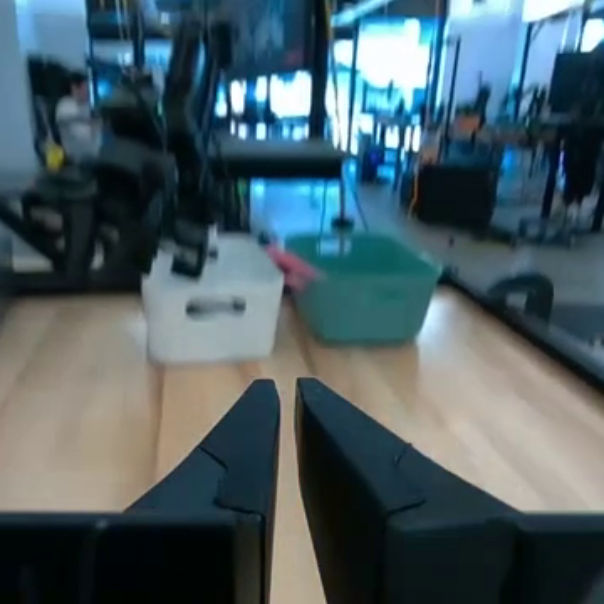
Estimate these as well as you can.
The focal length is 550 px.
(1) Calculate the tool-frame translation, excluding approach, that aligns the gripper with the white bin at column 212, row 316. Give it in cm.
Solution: 3.7 centimeters to the left and 13.5 centimeters down
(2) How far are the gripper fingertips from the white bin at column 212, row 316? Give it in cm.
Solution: 40.5 centimeters
